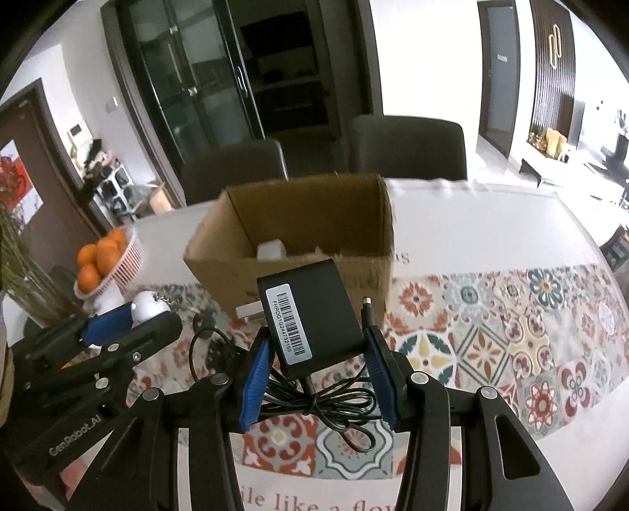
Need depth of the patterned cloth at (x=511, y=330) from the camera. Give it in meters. Looks like 0.274 m.
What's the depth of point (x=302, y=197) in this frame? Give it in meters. It's about 0.341 m away.
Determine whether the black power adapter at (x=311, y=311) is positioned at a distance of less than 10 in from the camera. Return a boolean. true
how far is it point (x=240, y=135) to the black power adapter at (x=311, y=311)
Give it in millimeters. That's roughly 1612 mm.
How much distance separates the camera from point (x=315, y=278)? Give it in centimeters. Looks like 11.8 cm.
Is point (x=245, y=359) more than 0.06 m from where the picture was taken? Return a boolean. true
